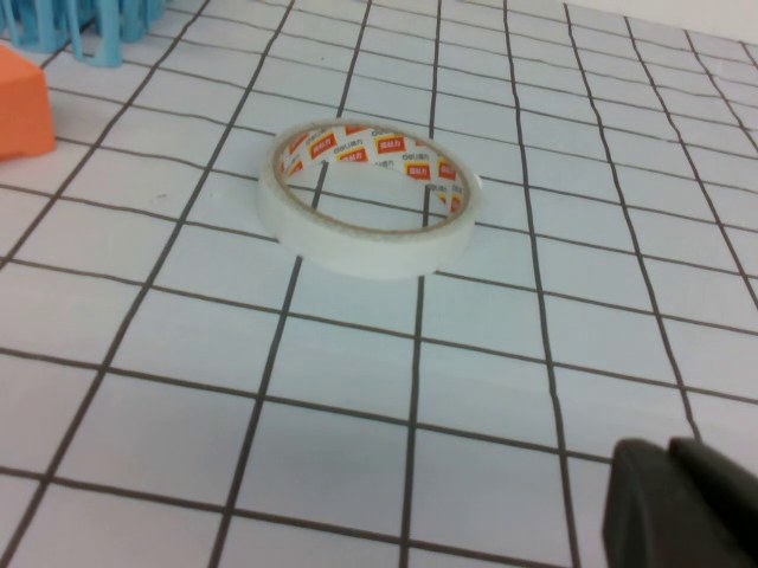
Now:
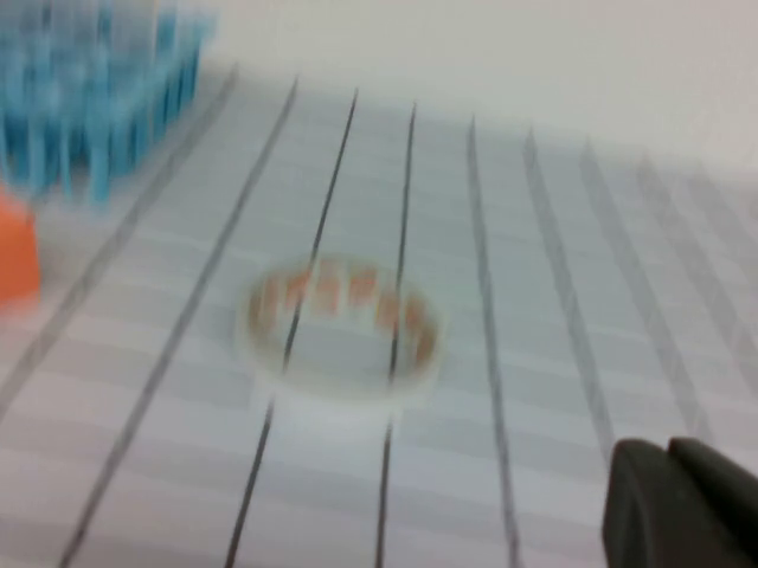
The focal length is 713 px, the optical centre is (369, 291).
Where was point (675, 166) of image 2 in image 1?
[717, 48]
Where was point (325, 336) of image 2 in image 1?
[352, 200]
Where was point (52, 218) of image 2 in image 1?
[63, 82]
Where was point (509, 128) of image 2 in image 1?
[542, 7]
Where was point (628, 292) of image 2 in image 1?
[670, 166]
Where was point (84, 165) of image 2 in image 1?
[95, 30]
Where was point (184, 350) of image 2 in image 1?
[205, 210]
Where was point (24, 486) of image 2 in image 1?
[45, 331]
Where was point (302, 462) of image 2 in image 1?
[332, 315]
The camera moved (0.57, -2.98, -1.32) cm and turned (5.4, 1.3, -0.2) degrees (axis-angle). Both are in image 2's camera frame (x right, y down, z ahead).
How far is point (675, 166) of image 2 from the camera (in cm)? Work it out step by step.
Same point in image 1: (717, 48)
Lens distortion: small
Corrected for the turn = (717, 48) rotated by (-5.4, -1.3, 0.2) degrees = (689, 124)
Shift in y = 124 - 166 = -42 px
Pixels from centre = 124 - 291 = -167 px
Depth = (focal length * move down - pixels from centre * move ahead) / shift = (713 * (-2.98) - (-167) * (-1.32)) / (-42) = (-2124.74 - 220.44) / (-42) = -2345.18 / (-42) = 55.8 cm
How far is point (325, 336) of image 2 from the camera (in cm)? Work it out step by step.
Same point in image 1: (352, 200)
Lens distortion: small
Corrected for the turn = (352, 200) rotated by (-5.4, -1.3, 0.2) degrees = (336, 268)
Shift in y = 268 - 336 = -68 px
Pixels from centre = 268 - 291 = -23 px
Depth = (focal length * move down - pixels from centre * move ahead) / shift = (713 * (-2.98) - (-23) * (-1.32)) / (-68) = (-2124.74 - 30.36) / (-68) = -2155.1 / (-68) = 31.7 cm
